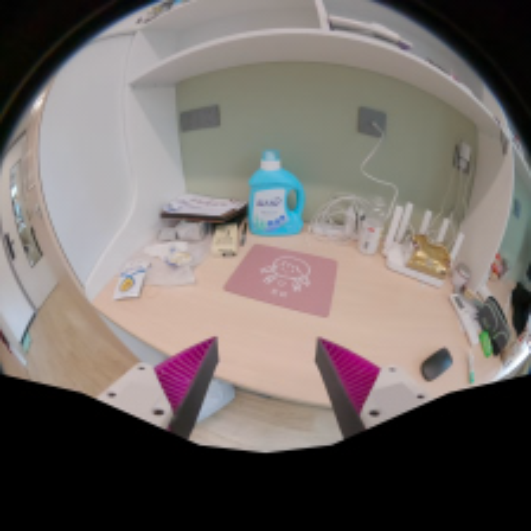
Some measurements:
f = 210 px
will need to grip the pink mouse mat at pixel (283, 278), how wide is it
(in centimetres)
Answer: Maybe 26.4 centimetres.
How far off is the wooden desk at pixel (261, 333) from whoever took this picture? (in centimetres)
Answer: It's roughly 41.1 centimetres from the lens.
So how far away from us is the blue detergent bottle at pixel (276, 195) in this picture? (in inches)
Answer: Roughly 23.5 inches.
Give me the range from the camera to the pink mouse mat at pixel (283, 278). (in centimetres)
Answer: It's roughly 53.5 centimetres from the lens.
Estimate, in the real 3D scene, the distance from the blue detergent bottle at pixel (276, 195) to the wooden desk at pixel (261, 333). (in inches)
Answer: Just about 15.6 inches.
